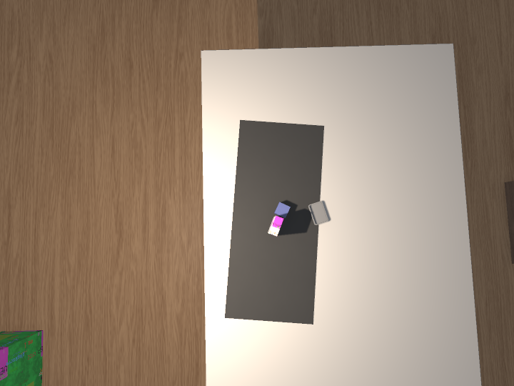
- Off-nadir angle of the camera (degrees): 6
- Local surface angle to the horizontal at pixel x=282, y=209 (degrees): 0
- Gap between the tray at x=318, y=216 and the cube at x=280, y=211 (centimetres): 6.0
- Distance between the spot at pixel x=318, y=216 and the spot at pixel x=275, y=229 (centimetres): 19.5
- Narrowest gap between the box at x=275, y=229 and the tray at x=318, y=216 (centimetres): 9.6
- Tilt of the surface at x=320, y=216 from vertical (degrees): 90
